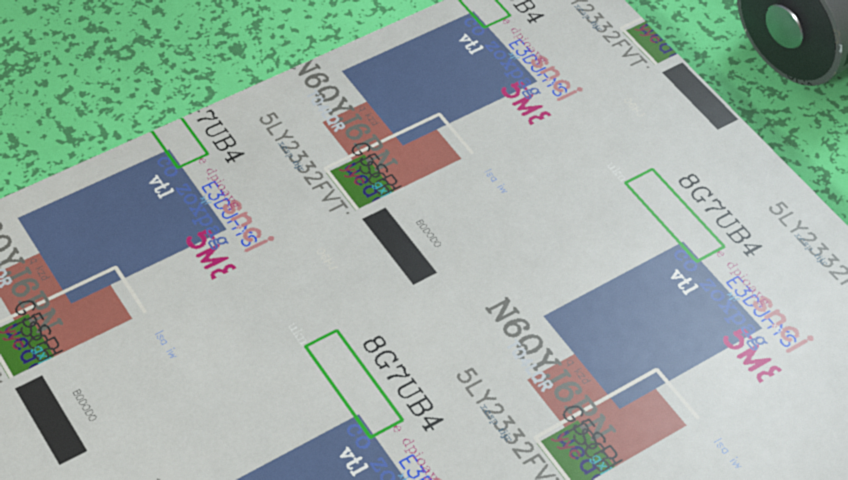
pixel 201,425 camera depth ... 0.346 metres
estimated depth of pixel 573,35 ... 0.412 metres
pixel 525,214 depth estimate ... 0.379 metres
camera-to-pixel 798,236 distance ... 0.376 metres
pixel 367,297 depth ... 0.365 metres
